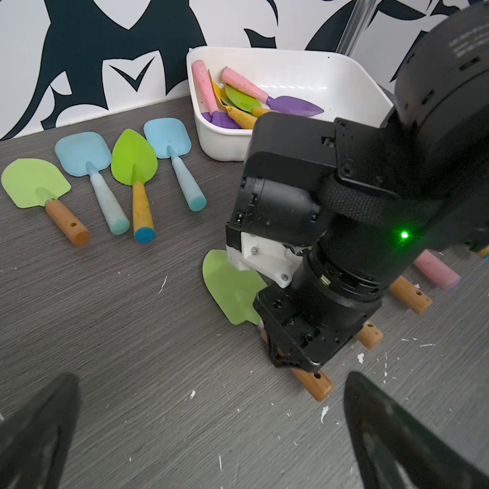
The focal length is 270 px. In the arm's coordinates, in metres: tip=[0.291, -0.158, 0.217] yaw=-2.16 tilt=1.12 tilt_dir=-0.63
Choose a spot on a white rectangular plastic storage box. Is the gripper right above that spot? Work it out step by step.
White rectangular plastic storage box: at (225, 140)
Going straight down, the gripper lands at: (186, 432)
Offset right in the image ≈ 0.041 m
Offset up in the image ≈ 0.332 m
Image right, in the arm's axes = (cos(yaw), sin(yaw)) = (cos(-2.16), sin(-2.16)) = (-0.556, -0.831)
Image up, in the arm's axes = (-sin(yaw), cos(yaw)) = (0.831, -0.556)
Move = offset right × image right + offset up × image up = 0.041 × (-0.556, -0.831) + 0.332 × (0.831, -0.556) = (0.253, -0.219) m
Goal = tip + move = (0.291, -0.158) + (0.253, -0.219) = (0.544, -0.377) m
Length of the move = √(0.253² + (-0.219)²) = 0.335 m
Lined up (within 0.02 m)? 0.335 ≥ 0.02, so no
